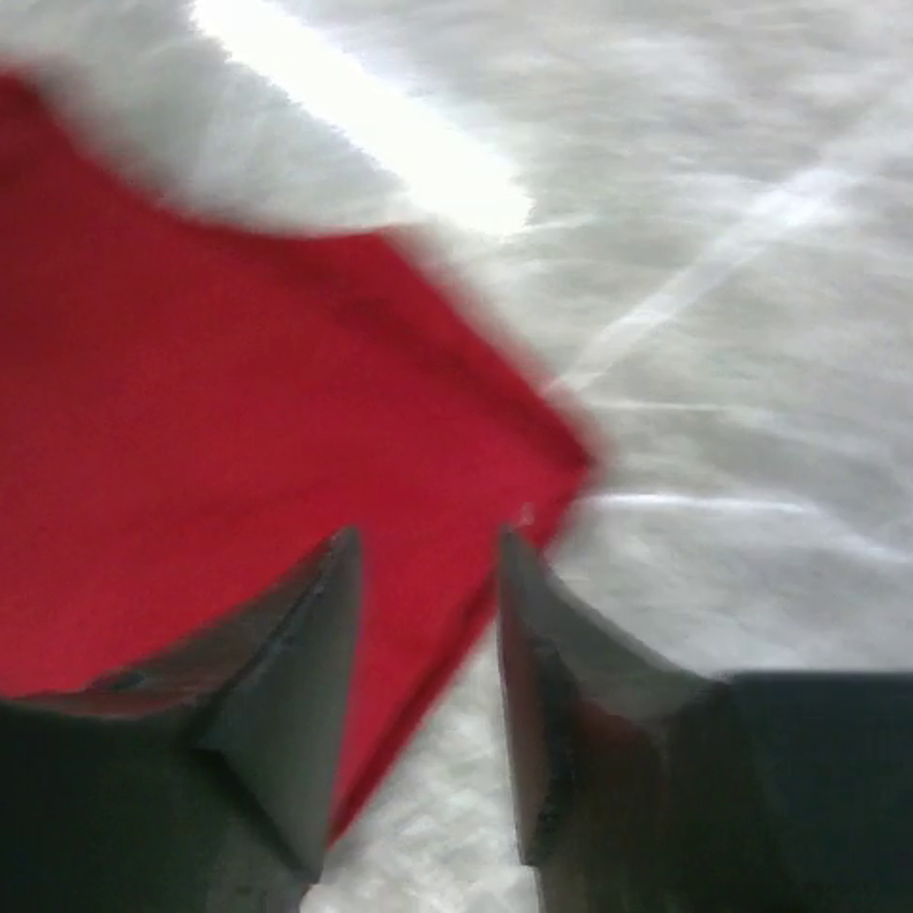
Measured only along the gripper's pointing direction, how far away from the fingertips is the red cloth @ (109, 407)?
about 9.8 centimeters
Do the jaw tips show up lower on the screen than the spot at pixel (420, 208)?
yes
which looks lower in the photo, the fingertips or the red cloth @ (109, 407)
the fingertips
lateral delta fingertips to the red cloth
11.7 centimeters left
